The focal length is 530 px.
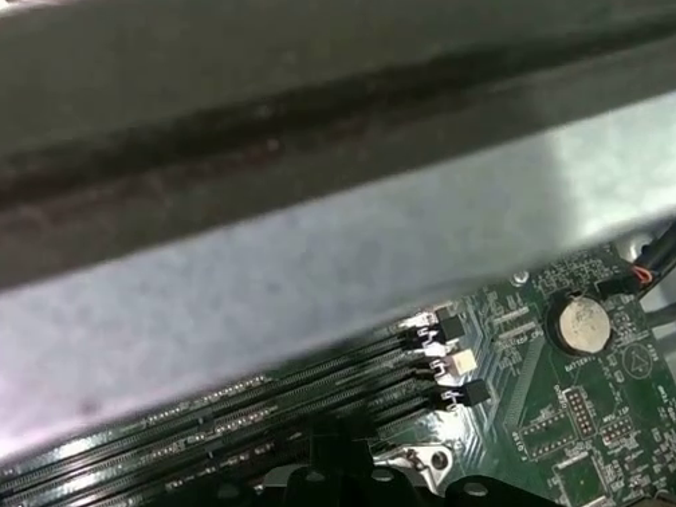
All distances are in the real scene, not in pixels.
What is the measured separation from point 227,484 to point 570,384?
13.3 centimetres

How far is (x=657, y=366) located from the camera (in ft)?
0.661

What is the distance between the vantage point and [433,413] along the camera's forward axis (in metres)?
0.178

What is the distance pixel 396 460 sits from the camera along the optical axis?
170mm

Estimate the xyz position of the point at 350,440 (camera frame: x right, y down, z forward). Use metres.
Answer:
(0.003, 0.046, 0.134)

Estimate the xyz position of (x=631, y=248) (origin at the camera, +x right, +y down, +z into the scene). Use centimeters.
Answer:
(12.0, -0.2, 22.4)

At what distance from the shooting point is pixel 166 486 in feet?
0.508

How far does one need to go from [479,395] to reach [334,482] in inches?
2.90

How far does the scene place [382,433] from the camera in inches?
6.77

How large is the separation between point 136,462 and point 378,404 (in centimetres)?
7.6

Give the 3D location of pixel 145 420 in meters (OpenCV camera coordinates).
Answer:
(-0.057, 0.050, 0.156)

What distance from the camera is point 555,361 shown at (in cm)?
19.2

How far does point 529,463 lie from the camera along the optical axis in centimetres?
18.3

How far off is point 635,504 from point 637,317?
0.212 ft

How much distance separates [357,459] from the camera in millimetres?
124

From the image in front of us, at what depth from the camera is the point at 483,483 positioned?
11.3cm

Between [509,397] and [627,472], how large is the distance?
50mm

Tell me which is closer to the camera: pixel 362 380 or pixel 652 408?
pixel 362 380

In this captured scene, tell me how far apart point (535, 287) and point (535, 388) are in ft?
0.115
